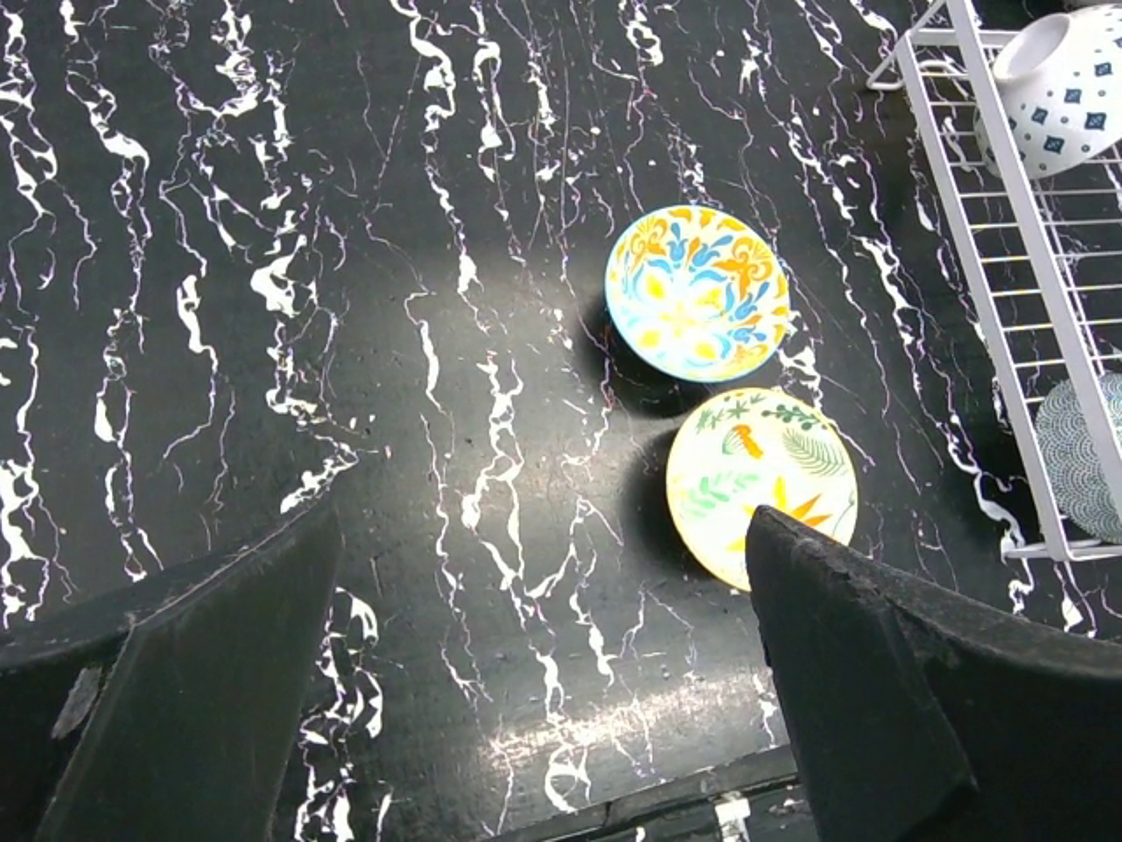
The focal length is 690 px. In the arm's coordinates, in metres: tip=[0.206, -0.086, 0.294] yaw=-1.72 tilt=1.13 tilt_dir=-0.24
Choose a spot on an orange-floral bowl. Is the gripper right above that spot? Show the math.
Orange-floral bowl: at (695, 288)
Going straight down, the gripper lands at: (462, 570)
Gap right in the picture ≈ 0.154 m
Gap up in the picture ≈ 0.194 m
Picture right, in the arm's axes = (cos(yaw), sin(yaw)) = (cos(-1.72), sin(-1.72)) = (-0.149, -0.989)
Picture up, in the arm's axes = (-sin(yaw), cos(yaw)) = (0.989, -0.149)
Move = gap right × picture right + gap up × picture up = 0.154 × (-0.149, -0.989) + 0.194 × (0.989, -0.149) = (0.169, -0.181) m
New position = tip + move = (0.206, -0.086) + (0.169, -0.181) = (0.375, -0.267) m
Length of the move = √(0.169² + (-0.181)²) = 0.248 m
Lined up (within 0.02 m)? 0.248 ≥ 0.02, so no
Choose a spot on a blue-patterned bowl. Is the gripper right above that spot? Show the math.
Blue-patterned bowl: at (1073, 465)
Going straight down, the gripper lands at: (462, 570)
Gap right in the picture ≈ 0.384 m
Gap up in the picture ≈ 0.066 m
Picture right, in the arm's axes = (cos(yaw), sin(yaw)) = (cos(-1.72), sin(-1.72)) = (-0.149, -0.989)
Picture up, in the arm's axes = (-sin(yaw), cos(yaw)) = (0.989, -0.149)
Move = gap right × picture right + gap up × picture up = 0.384 × (-0.149, -0.989) + 0.066 × (0.989, -0.149) = (0.008, -0.390) m
New position = tip + move = (0.206, -0.086) + (0.008, -0.390) = (0.214, -0.476) m
Length of the move = √(0.008² + (-0.390)²) = 0.390 m
Lined up (within 0.02 m)? 0.390 ≥ 0.02, so no
